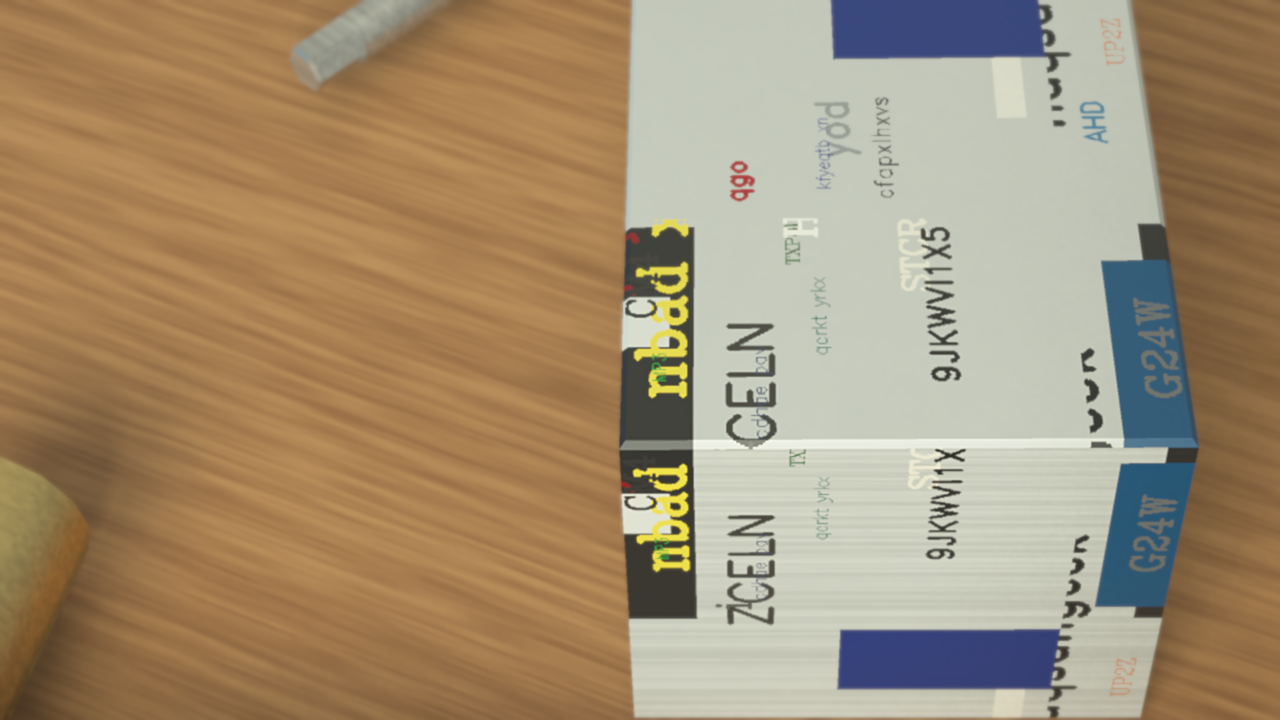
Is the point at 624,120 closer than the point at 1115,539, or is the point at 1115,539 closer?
the point at 1115,539

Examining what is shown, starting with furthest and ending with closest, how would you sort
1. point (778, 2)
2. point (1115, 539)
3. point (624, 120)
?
point (624, 120)
point (778, 2)
point (1115, 539)

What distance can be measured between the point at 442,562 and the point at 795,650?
5.9cm

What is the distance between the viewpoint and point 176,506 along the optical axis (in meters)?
0.381

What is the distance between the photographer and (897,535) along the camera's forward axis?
32.1 centimetres

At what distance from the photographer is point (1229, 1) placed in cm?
44.4

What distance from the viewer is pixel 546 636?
0.364m

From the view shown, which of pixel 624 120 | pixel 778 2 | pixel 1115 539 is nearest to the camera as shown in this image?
pixel 1115 539

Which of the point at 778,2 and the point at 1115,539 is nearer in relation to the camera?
the point at 1115,539

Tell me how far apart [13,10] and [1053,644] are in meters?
0.221

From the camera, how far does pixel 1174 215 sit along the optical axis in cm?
41.2

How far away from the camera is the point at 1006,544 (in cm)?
32.2

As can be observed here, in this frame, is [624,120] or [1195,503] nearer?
[1195,503]

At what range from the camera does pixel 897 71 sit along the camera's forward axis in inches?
13.69

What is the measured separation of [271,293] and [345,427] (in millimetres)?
30

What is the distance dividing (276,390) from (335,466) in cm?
1.8

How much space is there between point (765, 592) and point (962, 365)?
0.133 ft

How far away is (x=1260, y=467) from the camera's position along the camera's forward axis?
0.379 meters

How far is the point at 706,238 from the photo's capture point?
1.080ft

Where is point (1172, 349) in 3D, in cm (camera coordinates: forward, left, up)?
(31.5, -6.5, 0.1)

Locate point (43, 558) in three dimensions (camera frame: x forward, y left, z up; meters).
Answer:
(0.352, 0.081, -0.027)

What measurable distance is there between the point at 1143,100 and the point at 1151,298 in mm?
35

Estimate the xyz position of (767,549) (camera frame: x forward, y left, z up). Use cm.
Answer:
(32.3, -1.6, -2.4)
